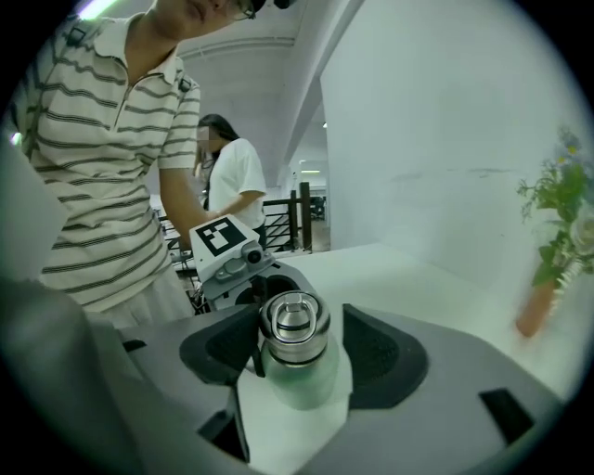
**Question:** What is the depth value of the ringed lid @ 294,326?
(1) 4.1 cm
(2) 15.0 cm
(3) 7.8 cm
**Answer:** (3)

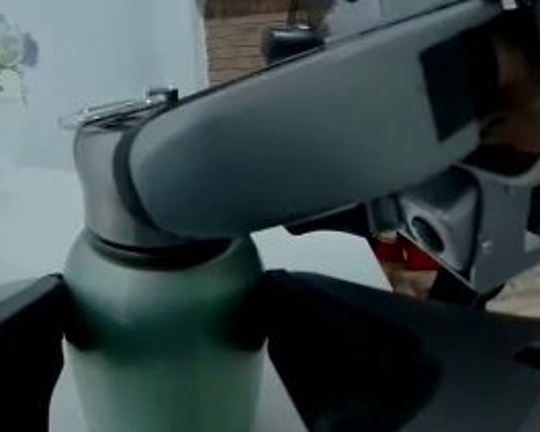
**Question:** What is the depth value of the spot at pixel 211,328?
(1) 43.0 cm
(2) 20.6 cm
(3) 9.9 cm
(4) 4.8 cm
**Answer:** (3)

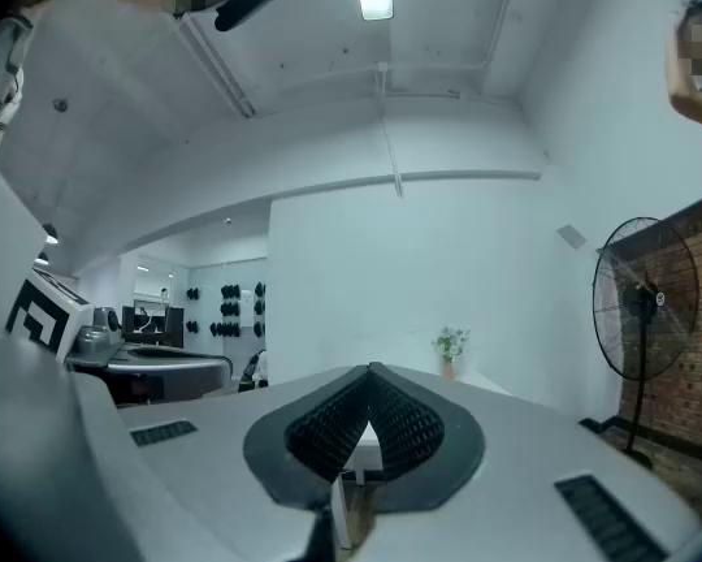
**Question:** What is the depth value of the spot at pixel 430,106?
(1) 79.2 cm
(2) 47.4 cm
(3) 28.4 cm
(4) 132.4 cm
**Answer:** (4)

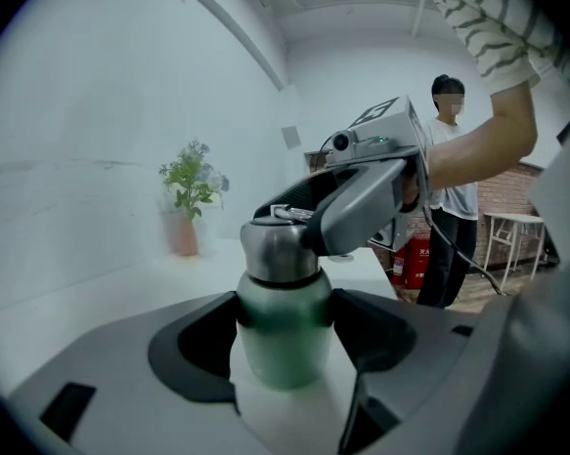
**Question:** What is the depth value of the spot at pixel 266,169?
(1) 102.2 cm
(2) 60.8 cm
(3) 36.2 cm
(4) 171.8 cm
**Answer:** (1)

